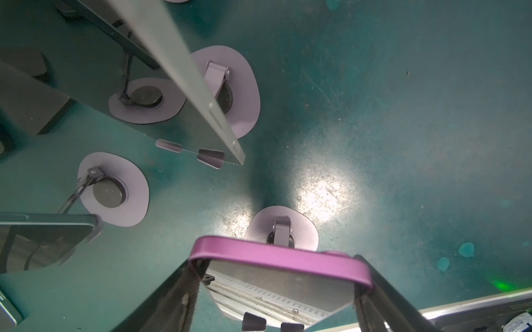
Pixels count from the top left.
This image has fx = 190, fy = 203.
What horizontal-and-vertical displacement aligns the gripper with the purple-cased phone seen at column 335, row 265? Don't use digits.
Right two centimetres; up three centimetres

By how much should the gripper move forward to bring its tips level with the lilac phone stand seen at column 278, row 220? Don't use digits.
Ten centimetres

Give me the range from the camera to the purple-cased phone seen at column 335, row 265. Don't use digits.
Six centimetres

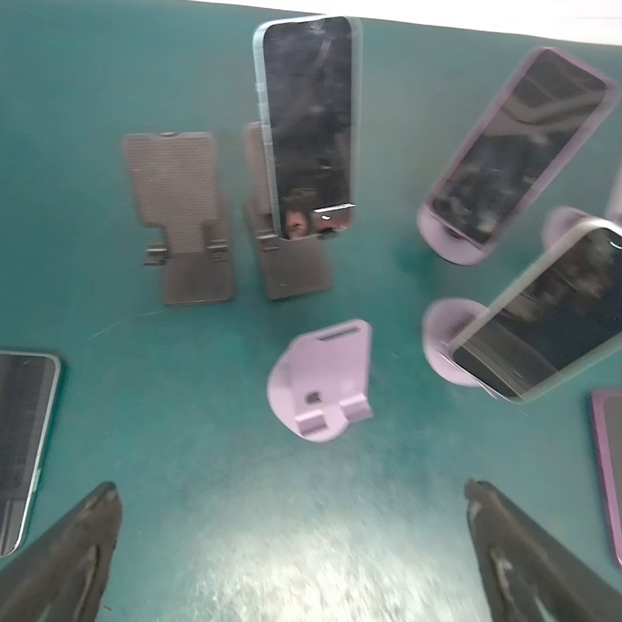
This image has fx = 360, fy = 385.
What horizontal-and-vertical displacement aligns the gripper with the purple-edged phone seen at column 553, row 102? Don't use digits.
Right twenty-two centimetres; up ten centimetres

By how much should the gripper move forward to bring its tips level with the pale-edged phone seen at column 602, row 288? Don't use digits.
Fourteen centimetres

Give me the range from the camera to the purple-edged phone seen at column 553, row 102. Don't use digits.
Twenty-nine centimetres

